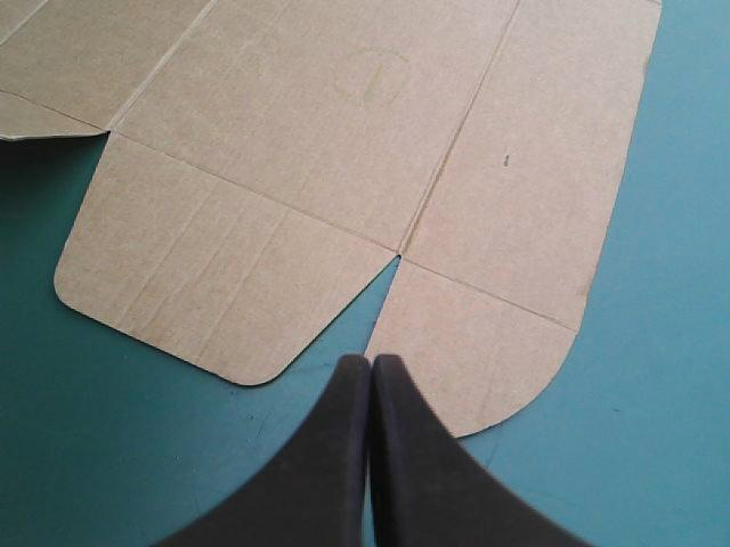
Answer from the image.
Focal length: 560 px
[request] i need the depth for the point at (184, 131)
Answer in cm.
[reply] 29.7cm
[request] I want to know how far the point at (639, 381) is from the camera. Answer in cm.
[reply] 25.4cm
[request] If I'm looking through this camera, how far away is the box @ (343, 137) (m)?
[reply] 0.304m
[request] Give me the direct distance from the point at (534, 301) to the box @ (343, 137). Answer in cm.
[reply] 13.0cm
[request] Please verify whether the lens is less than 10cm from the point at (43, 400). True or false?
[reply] false
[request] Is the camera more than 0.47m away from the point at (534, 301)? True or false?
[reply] false
